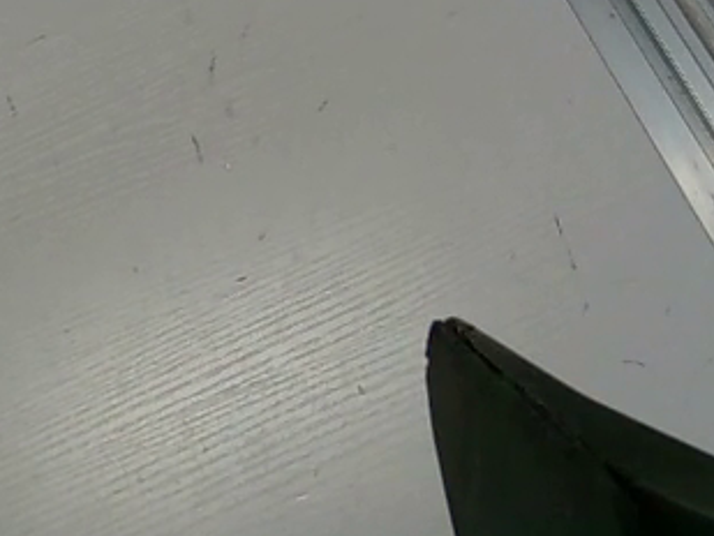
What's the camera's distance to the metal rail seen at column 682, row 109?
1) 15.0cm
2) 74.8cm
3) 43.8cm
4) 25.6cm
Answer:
3
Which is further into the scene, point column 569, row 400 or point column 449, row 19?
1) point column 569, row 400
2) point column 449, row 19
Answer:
2
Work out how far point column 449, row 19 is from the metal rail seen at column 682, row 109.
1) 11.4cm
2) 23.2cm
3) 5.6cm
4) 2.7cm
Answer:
1
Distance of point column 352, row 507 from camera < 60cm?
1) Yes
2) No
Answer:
1
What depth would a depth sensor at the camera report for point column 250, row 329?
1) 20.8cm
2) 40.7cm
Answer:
2
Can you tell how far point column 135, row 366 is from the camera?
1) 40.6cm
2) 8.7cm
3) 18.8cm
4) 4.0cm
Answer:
1
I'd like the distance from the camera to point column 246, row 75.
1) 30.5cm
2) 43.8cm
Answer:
2
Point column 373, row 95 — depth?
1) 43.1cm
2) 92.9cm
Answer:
1
